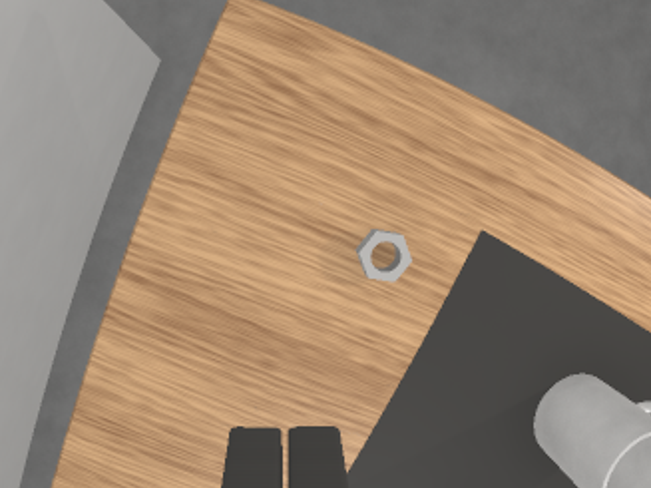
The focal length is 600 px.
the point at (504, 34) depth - 1092 mm.
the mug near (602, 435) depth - 361 mm.
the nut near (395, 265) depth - 409 mm.
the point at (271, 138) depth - 402 mm.
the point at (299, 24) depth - 394 mm.
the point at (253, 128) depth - 400 mm.
